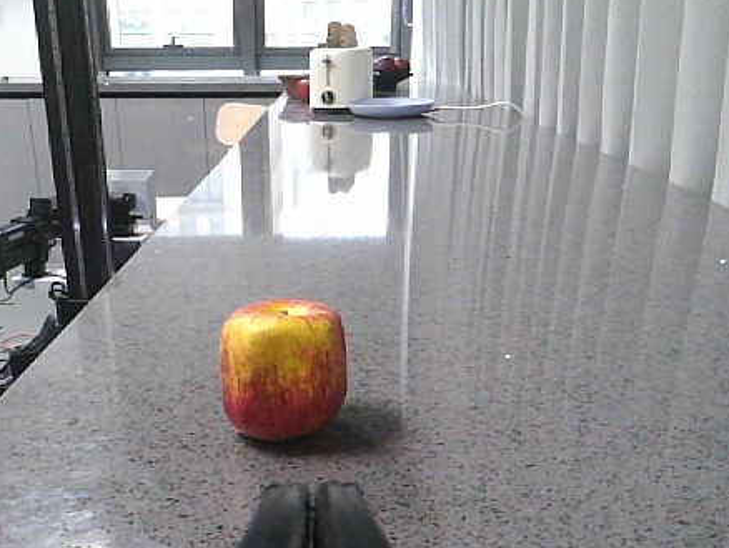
From the image, the width of the apple at column 285, row 370 is estimated at 6.4 centimetres.
Of the grey speckled counter at column 583, row 332 and the apple at column 285, row 370, the one in front from the camera's view is the apple.
